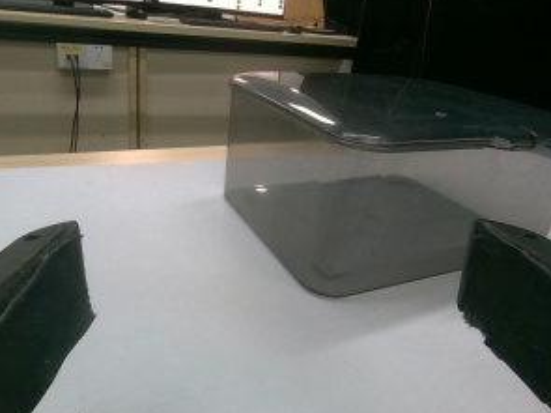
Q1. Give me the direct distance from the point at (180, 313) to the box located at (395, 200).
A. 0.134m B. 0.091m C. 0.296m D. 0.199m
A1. A. 0.134m

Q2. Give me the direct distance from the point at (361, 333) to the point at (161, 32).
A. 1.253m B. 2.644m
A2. A. 1.253m

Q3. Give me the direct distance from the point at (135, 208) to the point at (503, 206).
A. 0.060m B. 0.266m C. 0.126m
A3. B. 0.266m

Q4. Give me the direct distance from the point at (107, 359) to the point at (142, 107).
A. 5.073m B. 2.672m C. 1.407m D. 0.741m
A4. C. 1.407m

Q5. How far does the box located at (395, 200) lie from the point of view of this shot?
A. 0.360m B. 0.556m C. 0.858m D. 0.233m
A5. D. 0.233m

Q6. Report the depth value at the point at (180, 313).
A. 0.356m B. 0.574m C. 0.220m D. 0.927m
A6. C. 0.220m

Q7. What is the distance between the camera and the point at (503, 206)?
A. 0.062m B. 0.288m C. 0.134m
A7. B. 0.288m

